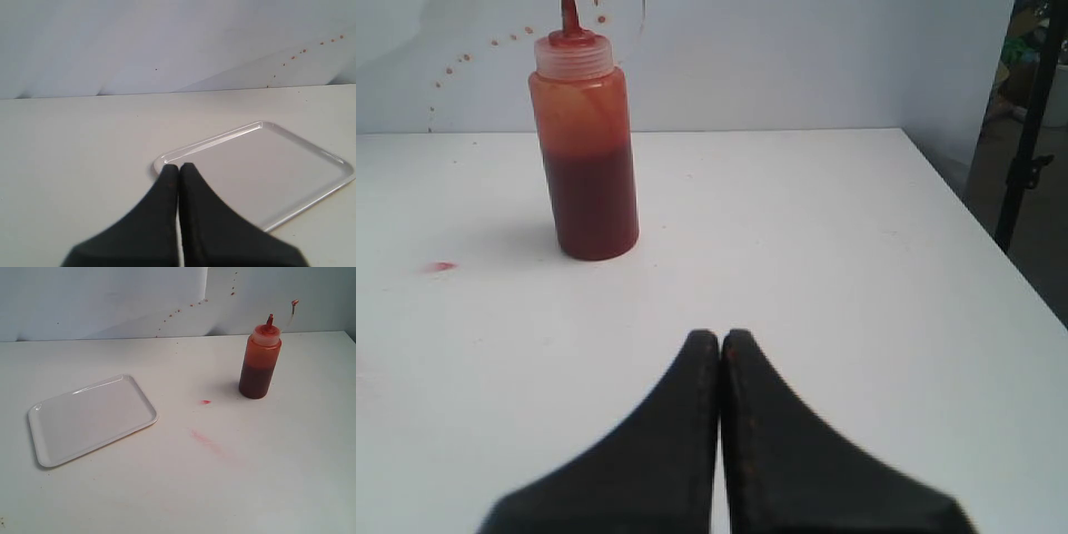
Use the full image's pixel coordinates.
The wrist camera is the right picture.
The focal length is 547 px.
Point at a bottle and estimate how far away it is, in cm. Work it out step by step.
Location: (584, 146)
Edge pixels: (538, 137), (628, 122)
Size in pixels = sqrt((628 - 538)**2 + (137 - 122)**2) = 91 px
Physical size ~ 7.2 cm
Depth = focal length * physical size / size in pixels = 547 * 7.2 / 91 = 43.3 cm
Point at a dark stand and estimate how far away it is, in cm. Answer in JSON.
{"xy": [1029, 133], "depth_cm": 70.7}
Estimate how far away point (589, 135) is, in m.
0.43
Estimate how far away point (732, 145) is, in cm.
66.7
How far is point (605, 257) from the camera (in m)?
0.47
